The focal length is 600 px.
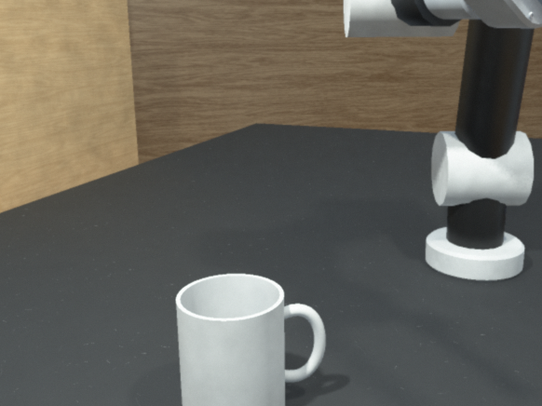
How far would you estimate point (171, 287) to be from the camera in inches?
30.64

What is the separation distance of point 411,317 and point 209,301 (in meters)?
0.260

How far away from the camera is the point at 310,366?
1.731 feet

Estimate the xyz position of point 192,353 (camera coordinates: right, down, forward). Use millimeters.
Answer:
(-62, 118, 481)

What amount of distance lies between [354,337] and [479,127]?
0.302 meters

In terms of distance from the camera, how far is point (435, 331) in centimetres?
65.0

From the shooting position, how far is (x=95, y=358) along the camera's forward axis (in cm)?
61.7

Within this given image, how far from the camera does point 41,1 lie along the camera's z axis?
1.274 m

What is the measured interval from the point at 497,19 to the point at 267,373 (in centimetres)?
34.3

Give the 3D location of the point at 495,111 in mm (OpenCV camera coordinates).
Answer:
(272, -111, 711)

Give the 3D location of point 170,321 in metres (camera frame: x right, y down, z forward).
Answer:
(-0.112, 0.134, 0.689)

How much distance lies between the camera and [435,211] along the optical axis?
106.2 centimetres

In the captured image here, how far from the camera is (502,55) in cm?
67.6

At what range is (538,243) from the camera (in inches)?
35.42

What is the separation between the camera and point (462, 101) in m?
0.737

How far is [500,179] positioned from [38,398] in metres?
0.570
